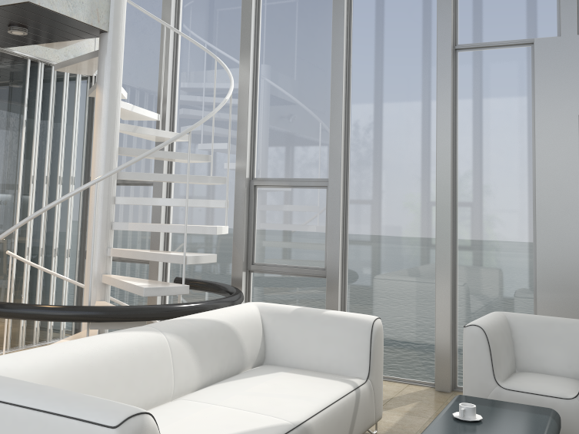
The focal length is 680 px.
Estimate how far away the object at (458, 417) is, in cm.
317.5
